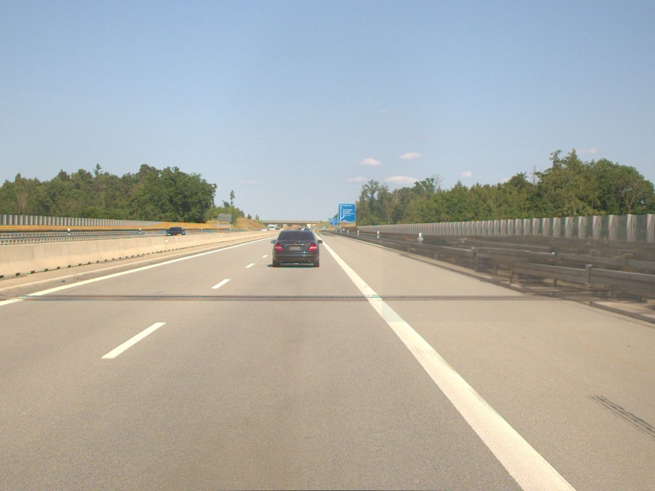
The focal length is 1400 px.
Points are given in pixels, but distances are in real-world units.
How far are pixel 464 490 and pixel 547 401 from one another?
4.31 meters

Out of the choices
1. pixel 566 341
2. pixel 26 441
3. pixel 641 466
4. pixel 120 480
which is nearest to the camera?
pixel 120 480

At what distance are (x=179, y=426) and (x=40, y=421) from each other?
114 cm

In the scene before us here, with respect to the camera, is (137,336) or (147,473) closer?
(147,473)

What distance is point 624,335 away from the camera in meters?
19.5

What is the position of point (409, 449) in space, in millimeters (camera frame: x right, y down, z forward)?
(563, 1390, 9618)

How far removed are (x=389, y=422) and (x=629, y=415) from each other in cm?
204

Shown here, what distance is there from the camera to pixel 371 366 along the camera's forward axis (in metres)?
15.2

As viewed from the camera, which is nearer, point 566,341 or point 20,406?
point 20,406

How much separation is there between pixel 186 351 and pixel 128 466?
7.96 m

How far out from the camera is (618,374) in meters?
14.5

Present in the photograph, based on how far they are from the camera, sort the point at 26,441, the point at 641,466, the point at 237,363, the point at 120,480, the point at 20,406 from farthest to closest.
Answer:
1. the point at 237,363
2. the point at 20,406
3. the point at 26,441
4. the point at 641,466
5. the point at 120,480

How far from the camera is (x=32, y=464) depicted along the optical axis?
8929 millimetres

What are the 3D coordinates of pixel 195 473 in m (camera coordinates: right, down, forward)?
(-0.82, 1.41, 8.73)

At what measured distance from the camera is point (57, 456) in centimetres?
932

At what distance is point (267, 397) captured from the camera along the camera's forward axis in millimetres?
12471

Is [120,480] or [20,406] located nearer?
[120,480]

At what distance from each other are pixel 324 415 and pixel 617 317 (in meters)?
13.4

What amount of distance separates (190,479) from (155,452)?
1.03 metres

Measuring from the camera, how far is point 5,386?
1336 centimetres

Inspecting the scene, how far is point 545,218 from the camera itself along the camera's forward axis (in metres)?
47.0

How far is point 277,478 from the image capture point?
852 cm

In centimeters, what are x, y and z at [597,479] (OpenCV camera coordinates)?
(164, 141, 854)
